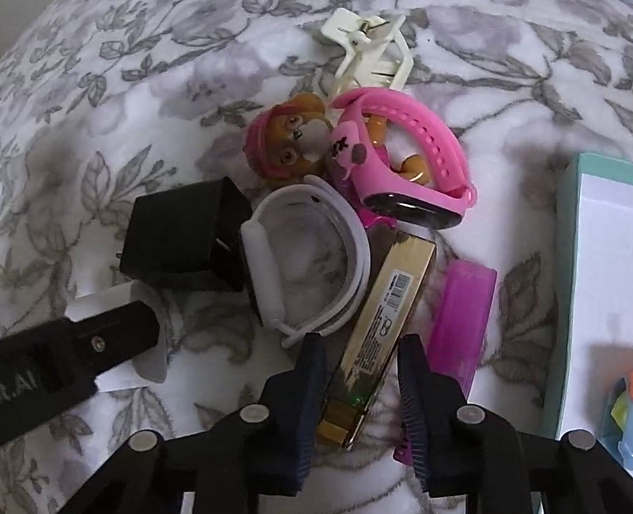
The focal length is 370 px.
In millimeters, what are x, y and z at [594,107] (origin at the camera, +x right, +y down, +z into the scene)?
(158, -87, 157)

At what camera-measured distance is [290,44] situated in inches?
8.00

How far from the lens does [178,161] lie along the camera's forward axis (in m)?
0.196

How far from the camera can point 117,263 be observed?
180 millimetres

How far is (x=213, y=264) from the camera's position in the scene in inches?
5.28

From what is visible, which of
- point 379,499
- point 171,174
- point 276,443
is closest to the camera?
point 276,443

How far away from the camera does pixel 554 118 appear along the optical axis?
15.2 centimetres

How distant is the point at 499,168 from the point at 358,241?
0.267 ft

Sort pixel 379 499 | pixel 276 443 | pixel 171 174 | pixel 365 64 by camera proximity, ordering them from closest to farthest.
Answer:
1. pixel 276 443
2. pixel 379 499
3. pixel 365 64
4. pixel 171 174

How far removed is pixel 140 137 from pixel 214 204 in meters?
0.115

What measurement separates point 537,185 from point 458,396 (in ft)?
0.381

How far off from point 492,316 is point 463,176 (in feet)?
0.192

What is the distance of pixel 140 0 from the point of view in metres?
0.304

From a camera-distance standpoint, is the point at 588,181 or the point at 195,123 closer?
the point at 588,181

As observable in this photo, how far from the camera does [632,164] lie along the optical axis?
11.1 cm

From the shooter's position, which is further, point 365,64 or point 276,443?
point 365,64

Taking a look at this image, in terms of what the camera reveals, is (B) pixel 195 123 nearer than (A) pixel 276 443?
No

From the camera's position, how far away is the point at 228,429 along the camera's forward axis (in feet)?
0.242

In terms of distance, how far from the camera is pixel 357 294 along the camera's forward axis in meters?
0.133

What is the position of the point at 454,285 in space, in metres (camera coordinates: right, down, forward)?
(0.052, 0.011, 0.133)

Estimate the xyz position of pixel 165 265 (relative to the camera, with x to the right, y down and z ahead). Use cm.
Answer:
(-6.0, 0.4, 14.0)

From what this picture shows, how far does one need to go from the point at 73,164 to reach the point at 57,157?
2.8cm

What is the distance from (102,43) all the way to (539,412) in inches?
17.50
